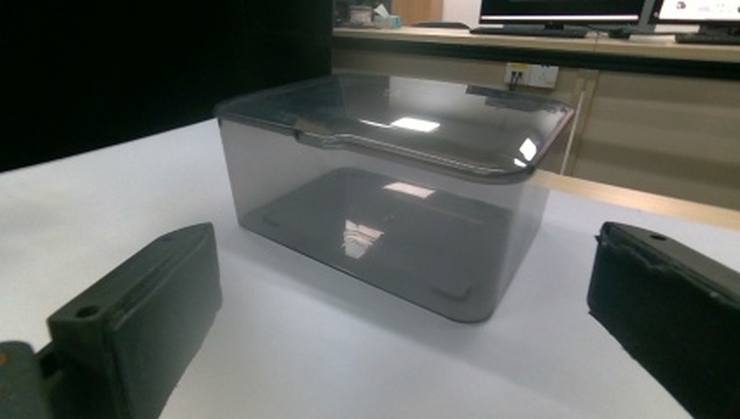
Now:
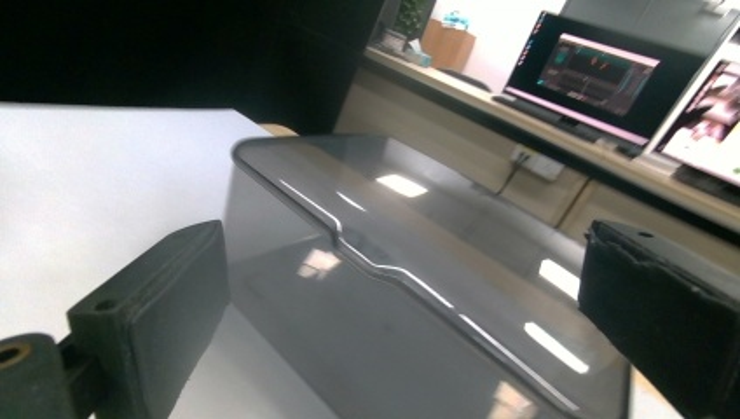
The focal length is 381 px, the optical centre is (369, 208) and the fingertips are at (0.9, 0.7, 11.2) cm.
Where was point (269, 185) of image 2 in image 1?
[245, 120]
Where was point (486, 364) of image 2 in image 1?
[428, 169]
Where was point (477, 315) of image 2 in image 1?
[417, 143]
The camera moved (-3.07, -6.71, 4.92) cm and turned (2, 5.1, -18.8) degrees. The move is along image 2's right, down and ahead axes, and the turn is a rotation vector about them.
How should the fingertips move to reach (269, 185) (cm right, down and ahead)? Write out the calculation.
In image 1: (245, 120)
Lens distortion: small
Without the rotation = (245, 120) rotated by (-2, -5.1, 18.8) degrees = (242, 90)
Shift in y = 90 - 185 = -95 px
Pixels from centre = 90 - 208 = -118 px
Depth = (focal length * move down - pixels from centre * move ahead) / shift = (381 * (-6.71) - (-118) * 4.92) / (-95) = (-2556.51 - (-580.56)) / (-95) = -1975.95 / (-95) = 20.8 cm
Right of the camera = (x - centre x) * depth / focal length = (269 - 369) * 20.8 / 381 = -5.5 cm
Down from the camera = (y - centre y) * depth / focal length = (185 - 208) * 20.8 / 381 = -1.3 cm
Offset = (right, down, depth) - fingertips = (-5.5, -1.3, 20.8) - (0.9, 0.7, 11.2) = (-6.4, -2.0, 9.6) cm
Between the fingers? no
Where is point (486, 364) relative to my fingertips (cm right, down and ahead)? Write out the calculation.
In image 1: (428, 169)
Lens distortion: small
Without the rotation = (428, 169) rotated by (-2, -5.1, 18.8) degrees = (401, 198)
Shift in y = 198 - 364 = -166 px
Pixels from centre = 198 - 208 = -10 px
Depth = (focal length * move down - pixels from centre * move ahead) / shift = (381 * (-6.71) - (-10) * 4.92) / (-166) = (-2556.51 - (-49.2)) / (-166) = -2507.31 / (-166) = 15.1 cm
Right of the camera = (x - centre x) * depth / focal length = (486 - 369) * 15.1 / 381 = 4.6 cm
Down from the camera = (y - centre y) * depth / focal length = (364 - 208) * 15.1 / 381 = 6.2 cm
Offset = (right, down, depth) - fingertips = (4.6, 6.2, 15.1) - (0.9, 0.7, 11.2) = (3.7, 5.5, 3.9) cm
Between the fingers? no
